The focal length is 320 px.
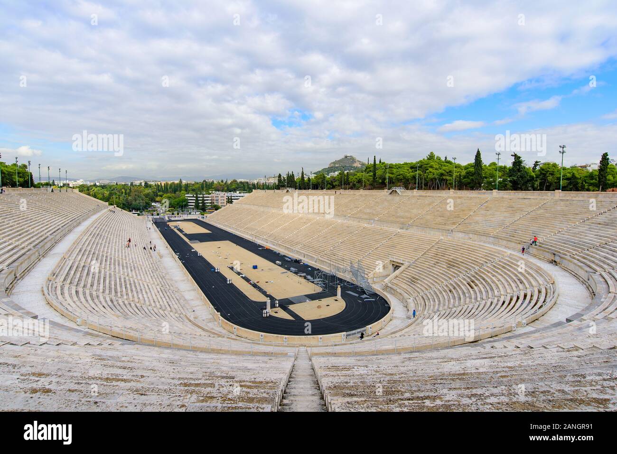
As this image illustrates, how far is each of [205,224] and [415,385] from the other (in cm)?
7294

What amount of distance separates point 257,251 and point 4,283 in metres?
29.4

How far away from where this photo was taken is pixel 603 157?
35.9 meters

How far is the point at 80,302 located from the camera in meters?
14.8

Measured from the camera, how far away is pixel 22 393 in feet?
18.4

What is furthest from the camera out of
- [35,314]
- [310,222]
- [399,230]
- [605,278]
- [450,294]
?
[310,222]

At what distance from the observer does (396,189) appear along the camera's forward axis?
46.5 meters

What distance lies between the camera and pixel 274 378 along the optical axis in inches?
306

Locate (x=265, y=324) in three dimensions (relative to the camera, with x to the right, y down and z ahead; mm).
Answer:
(-2600, 5889, 19312)

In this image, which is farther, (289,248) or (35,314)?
(289,248)

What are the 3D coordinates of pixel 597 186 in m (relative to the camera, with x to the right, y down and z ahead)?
(37.57, -5.25, 41.50)

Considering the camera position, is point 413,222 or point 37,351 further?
point 413,222

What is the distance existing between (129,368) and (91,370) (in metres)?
0.74

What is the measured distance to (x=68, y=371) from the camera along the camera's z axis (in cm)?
674

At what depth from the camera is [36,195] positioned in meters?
40.8

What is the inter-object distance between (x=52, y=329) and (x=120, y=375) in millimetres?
4726

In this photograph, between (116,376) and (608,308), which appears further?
(608,308)

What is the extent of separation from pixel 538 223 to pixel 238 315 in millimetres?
24058

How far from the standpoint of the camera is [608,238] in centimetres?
1906

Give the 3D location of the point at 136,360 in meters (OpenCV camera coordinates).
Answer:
(-4.33, 3.37, 8.05)

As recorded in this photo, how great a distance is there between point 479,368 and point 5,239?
2484 cm

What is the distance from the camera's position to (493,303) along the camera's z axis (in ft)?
53.8

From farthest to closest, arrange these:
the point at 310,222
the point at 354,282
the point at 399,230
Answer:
the point at 310,222
the point at 399,230
the point at 354,282
